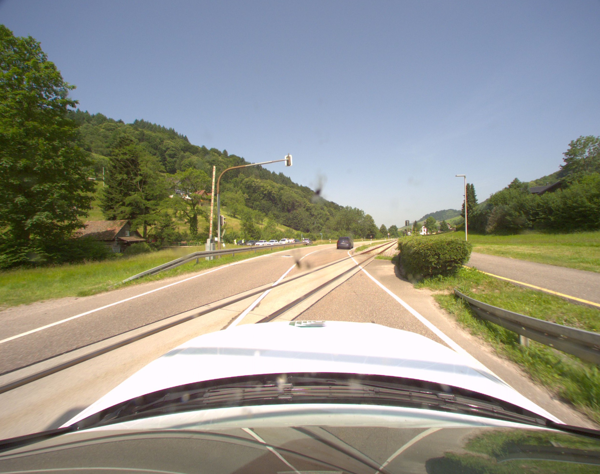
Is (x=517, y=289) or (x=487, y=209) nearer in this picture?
(x=517, y=289)

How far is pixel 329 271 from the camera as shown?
9552mm

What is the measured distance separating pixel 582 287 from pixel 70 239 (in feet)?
113

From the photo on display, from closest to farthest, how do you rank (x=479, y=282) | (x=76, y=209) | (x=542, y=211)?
(x=479, y=282) < (x=76, y=209) < (x=542, y=211)

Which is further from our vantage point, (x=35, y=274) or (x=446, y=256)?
(x=35, y=274)

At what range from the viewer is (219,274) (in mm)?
8735

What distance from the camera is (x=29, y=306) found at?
5011 millimetres

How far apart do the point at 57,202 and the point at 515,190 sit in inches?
3587

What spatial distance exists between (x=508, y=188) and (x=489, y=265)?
76.7 meters

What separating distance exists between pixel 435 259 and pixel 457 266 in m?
1.54

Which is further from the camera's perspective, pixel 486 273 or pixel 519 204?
pixel 519 204

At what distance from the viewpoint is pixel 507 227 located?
193 feet

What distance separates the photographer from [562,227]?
4628cm

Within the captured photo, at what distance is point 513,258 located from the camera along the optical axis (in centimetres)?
972

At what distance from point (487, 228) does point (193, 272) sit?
8016 centimetres

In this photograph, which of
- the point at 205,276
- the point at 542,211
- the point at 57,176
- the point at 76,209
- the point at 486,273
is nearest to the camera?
the point at 486,273

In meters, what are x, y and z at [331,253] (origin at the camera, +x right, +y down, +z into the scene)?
(2.45, 1.53, 20.05)

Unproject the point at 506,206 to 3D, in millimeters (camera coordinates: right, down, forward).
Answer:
(53748, -7718, 59628)

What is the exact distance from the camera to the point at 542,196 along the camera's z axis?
169 feet

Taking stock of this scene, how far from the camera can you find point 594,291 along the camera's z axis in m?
4.51

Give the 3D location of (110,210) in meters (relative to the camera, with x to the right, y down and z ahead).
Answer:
(-37.04, -4.77, 43.03)

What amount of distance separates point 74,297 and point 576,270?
13.9 meters

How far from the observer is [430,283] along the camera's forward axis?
6.40m
